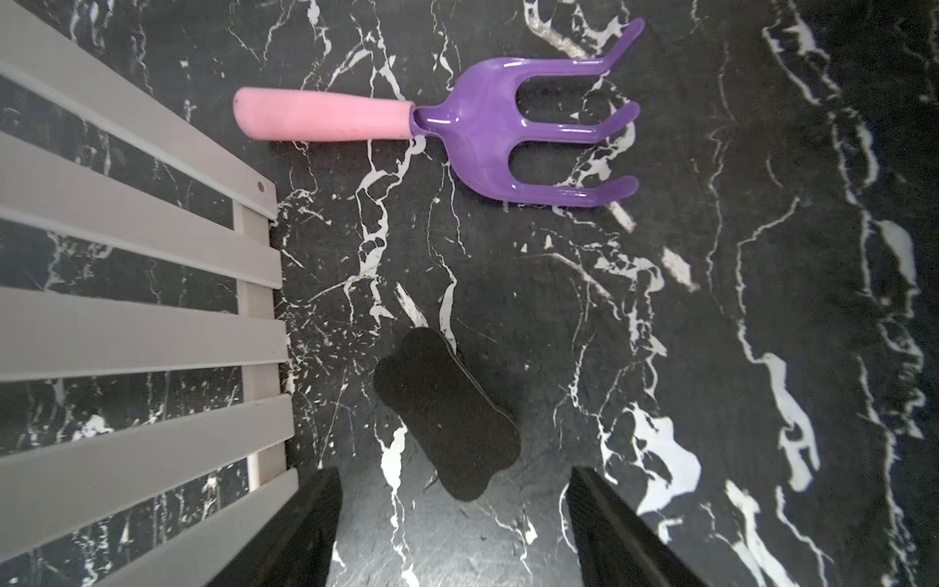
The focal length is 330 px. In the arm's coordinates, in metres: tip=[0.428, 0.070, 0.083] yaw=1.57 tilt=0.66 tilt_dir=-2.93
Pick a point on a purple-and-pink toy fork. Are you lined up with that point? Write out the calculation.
Purple-and-pink toy fork: pixel (480, 125)
Spot straight below the gripper: (479, 435)
Error right in the picture: about 0.003 m
Error up in the picture: about 0.145 m
Picture right, in the arm's axes = (cos(yaw), sin(yaw)) = (cos(1.57), sin(1.57)) = (0.001, 1.000)
Picture up, in the arm's axes = (-sin(yaw), cos(yaw)) = (-1.000, 0.001)
Move = error right * picture right + error up * picture up = 0.003 * (0.001, 1.000) + 0.145 * (-1.000, 0.001) = (-0.145, 0.003) m
New position = tip + move = (0.428, 0.070) + (-0.145, 0.003) = (0.283, 0.073) m
Distance to move = sqrt((-0.145)^2 + 0.003^2) = 0.145 m
Lined up (within 0.02 m)? 0.145 >= 0.02, so no
